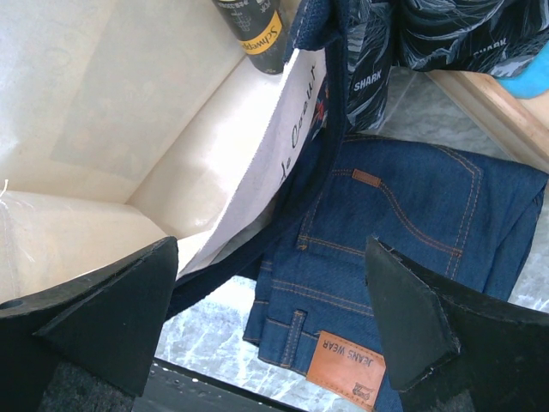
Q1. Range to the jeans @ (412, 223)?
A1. 33.2 cm

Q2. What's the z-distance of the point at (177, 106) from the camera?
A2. 38.9 cm

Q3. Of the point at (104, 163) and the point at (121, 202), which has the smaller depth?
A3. the point at (104, 163)

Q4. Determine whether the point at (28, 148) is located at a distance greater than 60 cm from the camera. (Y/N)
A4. N

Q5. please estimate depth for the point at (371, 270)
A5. 13.7 cm

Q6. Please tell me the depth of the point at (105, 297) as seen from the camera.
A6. 8.9 cm

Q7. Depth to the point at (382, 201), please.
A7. 33.9 cm

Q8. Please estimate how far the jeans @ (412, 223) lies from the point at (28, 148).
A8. 33.7 cm

